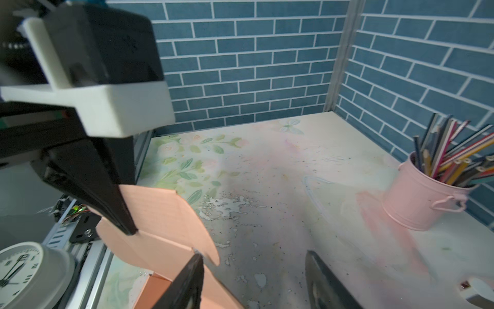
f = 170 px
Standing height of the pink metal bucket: 109 millimeters.
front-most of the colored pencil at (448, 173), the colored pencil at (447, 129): The colored pencil at (448, 173).
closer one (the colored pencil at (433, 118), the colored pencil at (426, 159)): The colored pencil at (426, 159).
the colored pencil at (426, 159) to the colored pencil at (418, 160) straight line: 22 millimeters.
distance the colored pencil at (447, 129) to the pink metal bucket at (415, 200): 127 millimeters.
